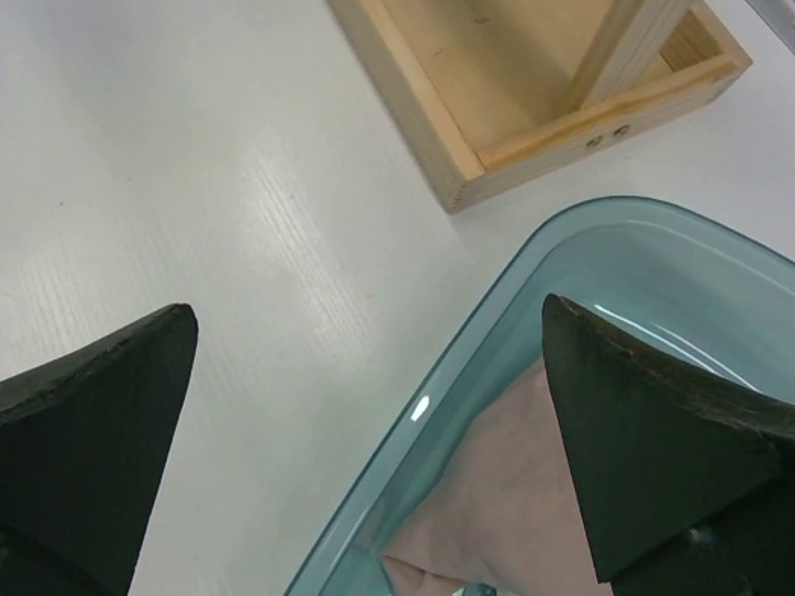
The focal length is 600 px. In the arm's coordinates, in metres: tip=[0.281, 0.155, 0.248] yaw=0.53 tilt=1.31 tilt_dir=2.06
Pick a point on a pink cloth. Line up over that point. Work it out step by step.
Pink cloth: pixel (498, 523)
Going straight down, the gripper lands at: (337, 430)
Gap right in the image ≈ 0.078 m
Gap up in the image ≈ -0.050 m
Image right, in the arm's axes = (cos(yaw), sin(yaw)) = (cos(0.53), sin(0.53)) = (0.863, 0.506)
Image up, in the arm's axes = (-sin(yaw), cos(yaw)) = (-0.506, 0.863)
Move = gap right × image right + gap up × image up = 0.078 × (0.863, 0.506) + (-0.050) × (-0.506, 0.863) = (0.093, -0.004) m
Target = tip + move = (0.281, 0.155) + (0.093, -0.004) = (0.374, 0.151) m
Distance to move = √(0.093² + (-0.004)²) = 0.093 m
Lined up already (within 0.02 m)? 0.093 ≥ 0.02, so no
